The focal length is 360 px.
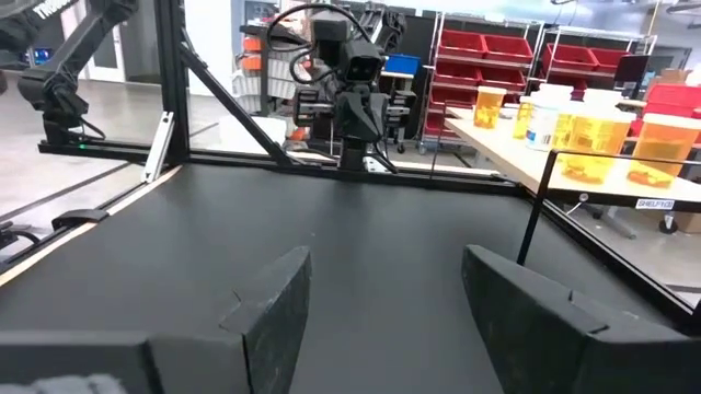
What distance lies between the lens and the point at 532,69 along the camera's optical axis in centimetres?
410.7

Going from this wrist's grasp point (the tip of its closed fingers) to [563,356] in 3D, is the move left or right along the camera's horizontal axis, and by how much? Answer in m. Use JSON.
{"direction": "right", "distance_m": 0.027}

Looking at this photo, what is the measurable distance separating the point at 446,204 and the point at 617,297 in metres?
0.301

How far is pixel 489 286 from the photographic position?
0.290 ft

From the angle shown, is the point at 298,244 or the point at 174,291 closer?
the point at 174,291

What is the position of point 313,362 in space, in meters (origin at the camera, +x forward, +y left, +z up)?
(0.294, 0.032, -0.137)

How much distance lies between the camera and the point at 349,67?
490 mm

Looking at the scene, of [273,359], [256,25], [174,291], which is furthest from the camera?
[256,25]

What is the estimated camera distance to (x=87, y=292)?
1.127 ft

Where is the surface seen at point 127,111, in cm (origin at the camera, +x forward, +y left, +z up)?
(383.2, 245.4, 95.3)

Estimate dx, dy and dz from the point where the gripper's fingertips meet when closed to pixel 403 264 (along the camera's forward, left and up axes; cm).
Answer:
(34.4, -5.5, -6.6)

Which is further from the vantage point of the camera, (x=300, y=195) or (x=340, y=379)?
(x=300, y=195)

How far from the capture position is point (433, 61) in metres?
4.181

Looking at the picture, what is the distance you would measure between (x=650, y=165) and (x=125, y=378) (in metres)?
0.414

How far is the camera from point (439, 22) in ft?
13.574

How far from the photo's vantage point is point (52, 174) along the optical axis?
273.8cm

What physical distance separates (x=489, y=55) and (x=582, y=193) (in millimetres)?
4328

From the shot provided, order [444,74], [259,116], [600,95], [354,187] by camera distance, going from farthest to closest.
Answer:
[444,74] → [259,116] → [354,187] → [600,95]

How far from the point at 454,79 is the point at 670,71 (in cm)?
191.8

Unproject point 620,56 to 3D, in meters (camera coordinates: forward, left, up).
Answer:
(3.885, -2.975, 1.576)

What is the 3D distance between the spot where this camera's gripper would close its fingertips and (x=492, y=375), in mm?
258

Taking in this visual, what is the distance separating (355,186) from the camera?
0.702 metres

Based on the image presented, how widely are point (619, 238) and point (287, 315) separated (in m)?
3.338

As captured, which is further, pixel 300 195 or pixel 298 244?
pixel 300 195

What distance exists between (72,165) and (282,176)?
10.408 ft

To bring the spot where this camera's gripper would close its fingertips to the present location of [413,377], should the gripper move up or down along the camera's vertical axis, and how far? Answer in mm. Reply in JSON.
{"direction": "down", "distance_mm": 130}

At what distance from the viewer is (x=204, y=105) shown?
4.438 metres
